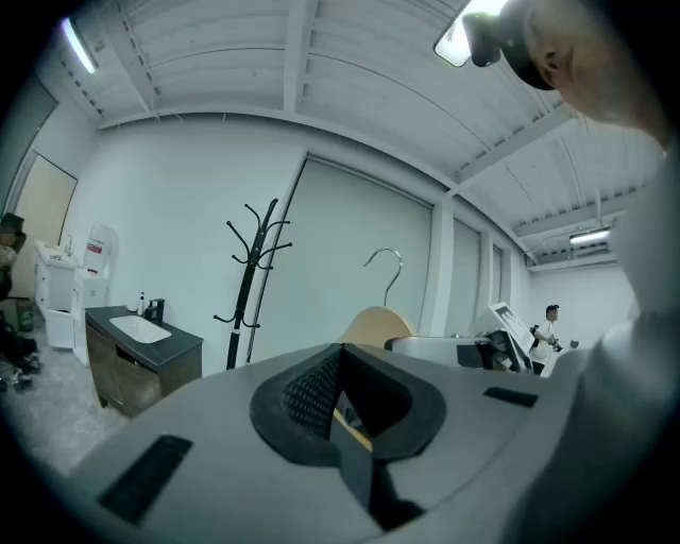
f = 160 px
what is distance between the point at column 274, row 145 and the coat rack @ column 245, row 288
Approximately 1.31 m
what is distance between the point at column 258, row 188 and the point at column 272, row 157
Approximately 0.34 m
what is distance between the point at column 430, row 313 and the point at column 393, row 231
Approximately 0.92 m
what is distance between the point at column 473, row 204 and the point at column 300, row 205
Approximately 2.10 m
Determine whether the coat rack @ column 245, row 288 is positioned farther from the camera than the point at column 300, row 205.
No
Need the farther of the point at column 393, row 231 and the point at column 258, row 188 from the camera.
The point at column 393, row 231
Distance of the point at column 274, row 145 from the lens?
Approximately 1.18 m
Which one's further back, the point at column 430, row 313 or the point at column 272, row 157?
The point at column 430, row 313
